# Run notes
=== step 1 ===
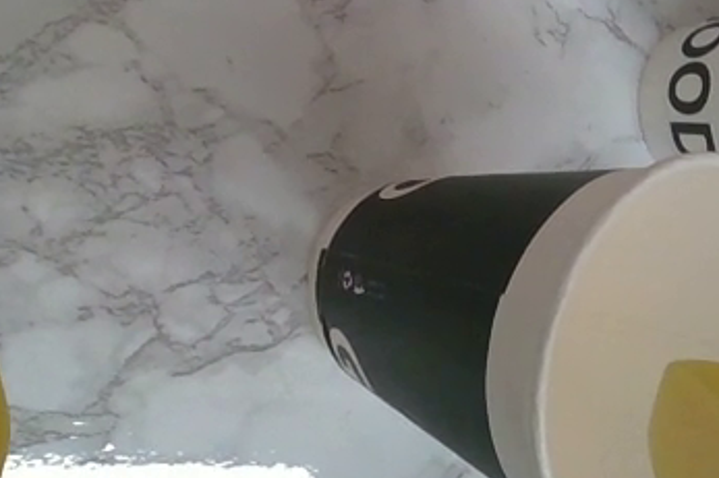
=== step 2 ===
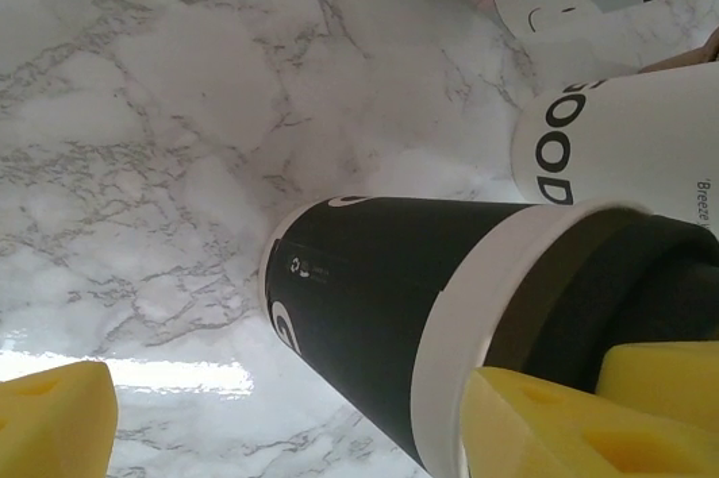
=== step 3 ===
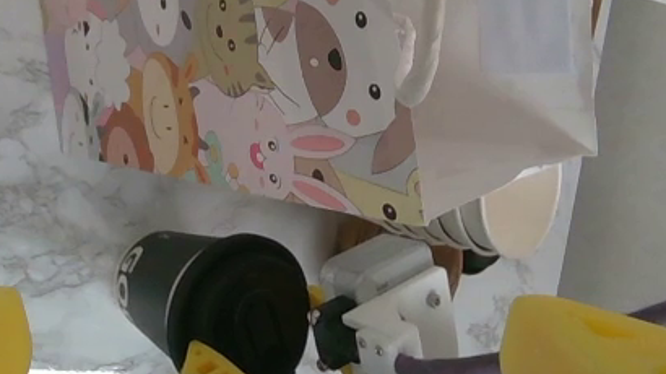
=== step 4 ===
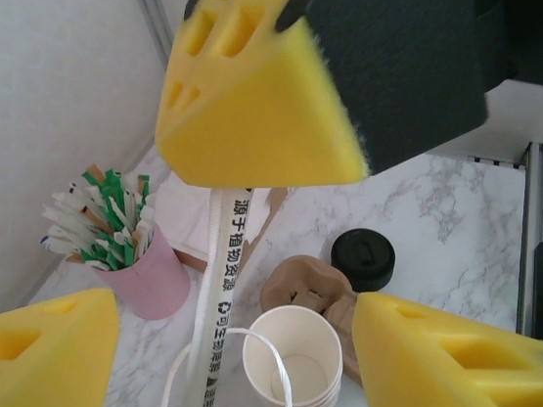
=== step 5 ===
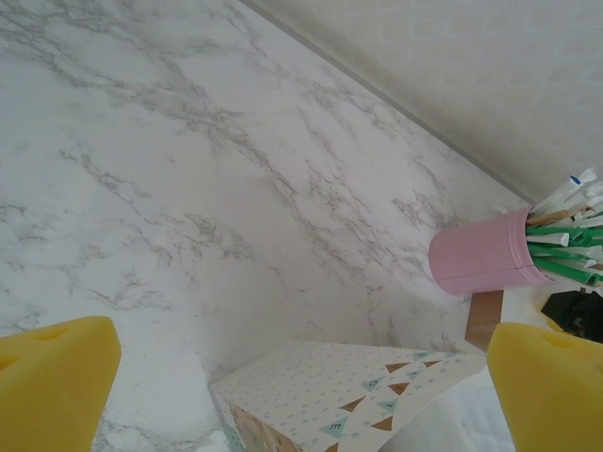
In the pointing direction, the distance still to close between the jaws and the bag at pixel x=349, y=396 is 0.074 m.
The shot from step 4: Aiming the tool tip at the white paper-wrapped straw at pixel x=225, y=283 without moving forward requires 0.003 m left and 0.004 m up.
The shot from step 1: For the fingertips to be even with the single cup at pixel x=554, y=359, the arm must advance 0.038 m.
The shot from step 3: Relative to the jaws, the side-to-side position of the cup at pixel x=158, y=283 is 0.059 m left.
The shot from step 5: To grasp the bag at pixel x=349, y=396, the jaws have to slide right.
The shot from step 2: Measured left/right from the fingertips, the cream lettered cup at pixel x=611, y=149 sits 0.137 m right.
